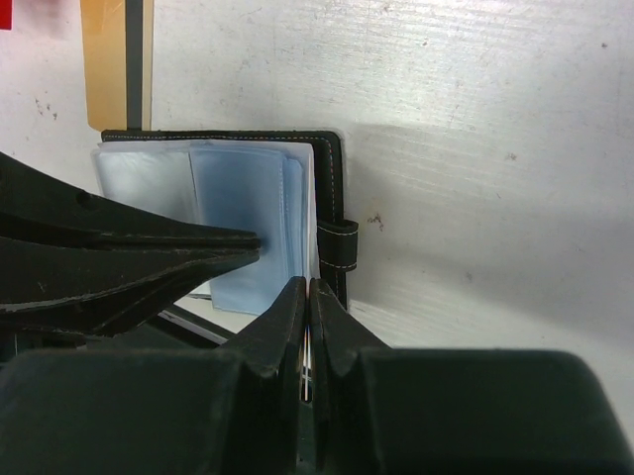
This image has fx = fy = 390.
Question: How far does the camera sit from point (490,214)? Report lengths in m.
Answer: It's about 0.152 metres away.

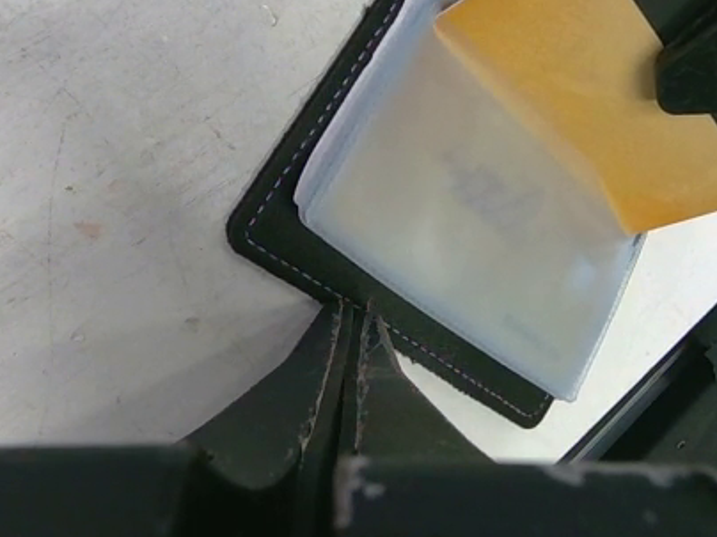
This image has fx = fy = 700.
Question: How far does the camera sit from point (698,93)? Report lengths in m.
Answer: It's about 0.131 metres away.

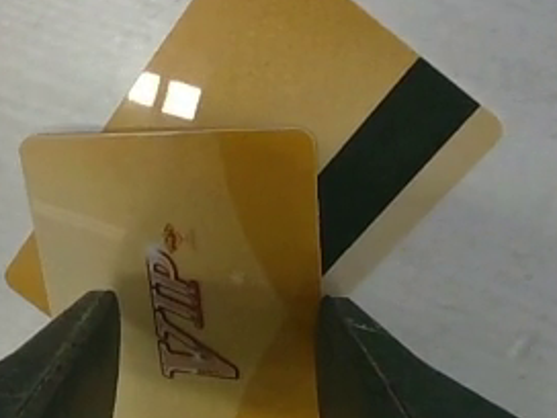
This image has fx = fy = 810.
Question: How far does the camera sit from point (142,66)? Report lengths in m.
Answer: It's about 0.138 metres away.

